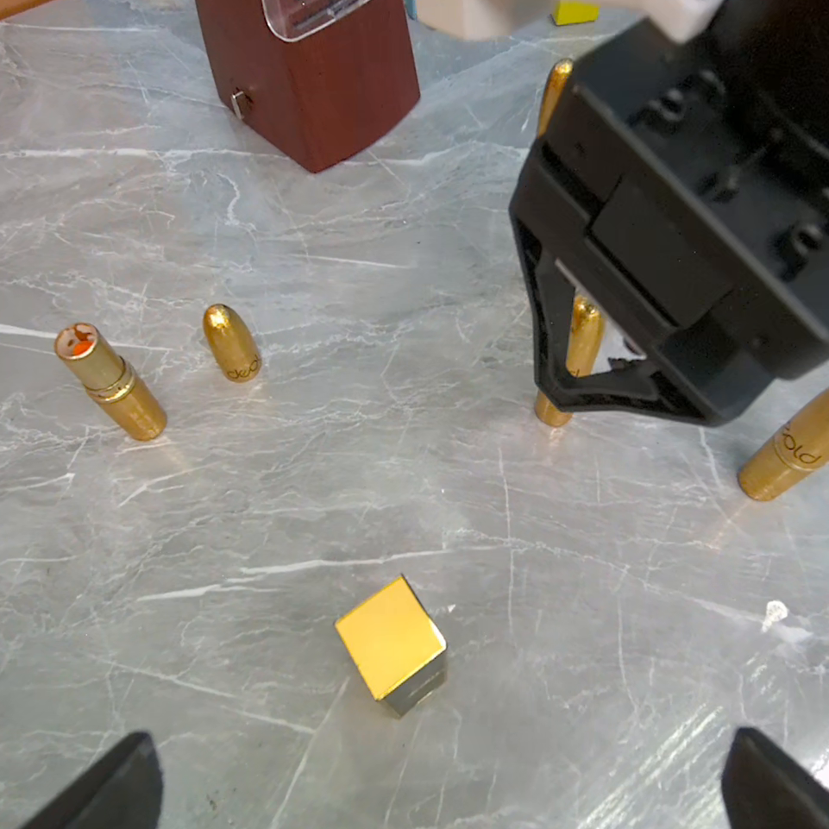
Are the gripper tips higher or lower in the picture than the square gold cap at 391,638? lower
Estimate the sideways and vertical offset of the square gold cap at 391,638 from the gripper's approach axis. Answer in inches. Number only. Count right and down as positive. (-0.6, 1.1)
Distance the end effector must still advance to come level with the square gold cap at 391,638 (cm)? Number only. 5.3
